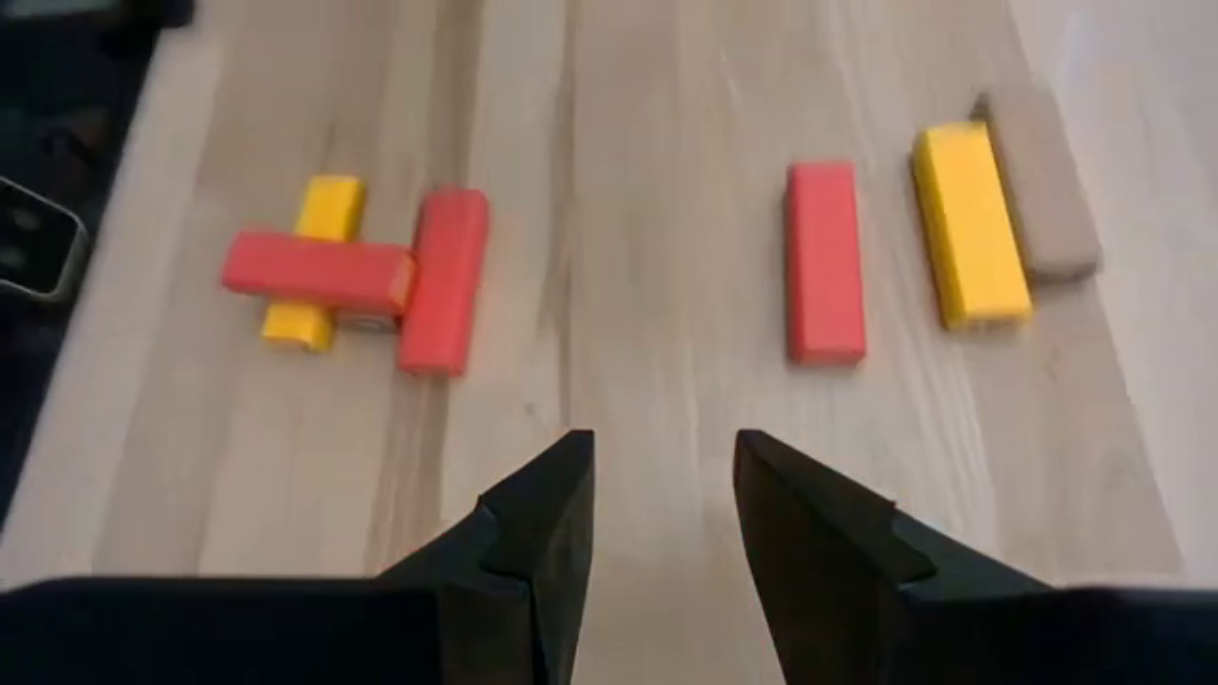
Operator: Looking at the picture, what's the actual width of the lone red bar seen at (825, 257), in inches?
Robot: Best guess: 1.0 inches.
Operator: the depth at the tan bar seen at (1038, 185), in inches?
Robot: Estimated at 8.4 inches.
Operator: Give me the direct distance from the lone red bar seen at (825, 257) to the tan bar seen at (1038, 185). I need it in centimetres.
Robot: 7.8 centimetres
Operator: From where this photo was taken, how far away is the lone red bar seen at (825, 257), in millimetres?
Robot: It's about 217 millimetres away.
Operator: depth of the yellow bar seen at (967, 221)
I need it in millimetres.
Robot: Roughly 212 millimetres.
